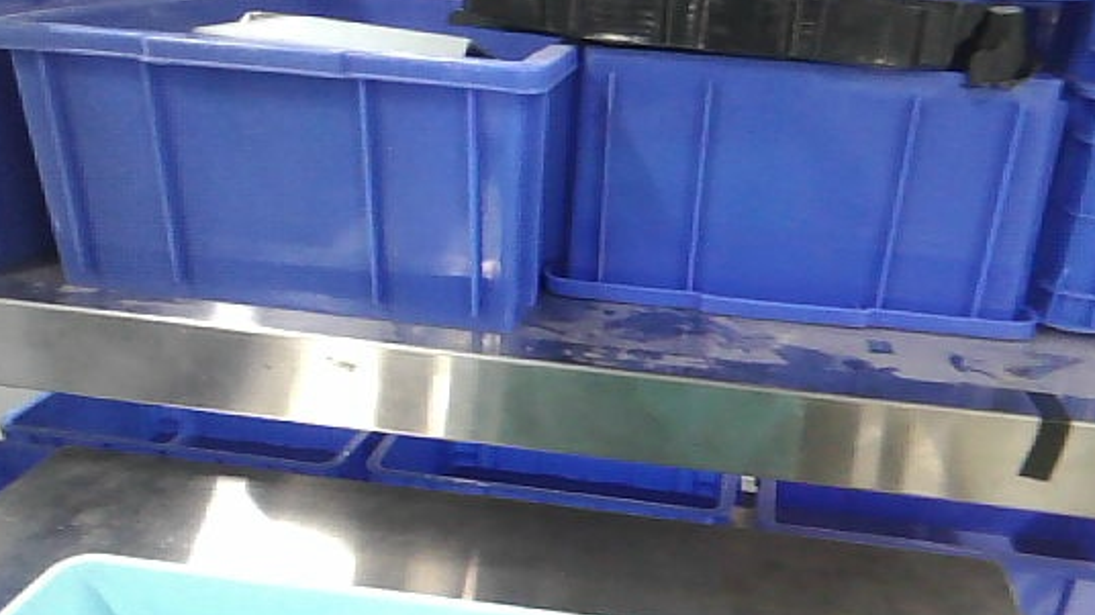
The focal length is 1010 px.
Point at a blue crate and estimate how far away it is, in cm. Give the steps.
Position in the image: (818, 193)
Opposite edges: (577, 172), (1041, 209)
Apparent span = sqrt((1041 - 577)^2 + (209 - 172)^2) = 465 px
Physical span: about 32.0 cm
Distance from the camera = focal length * physical span / apparent span = 1010 * 32.0 / 465 = 69.5 cm
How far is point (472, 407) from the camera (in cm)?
60.2
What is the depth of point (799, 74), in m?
0.678
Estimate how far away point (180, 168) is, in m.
0.644
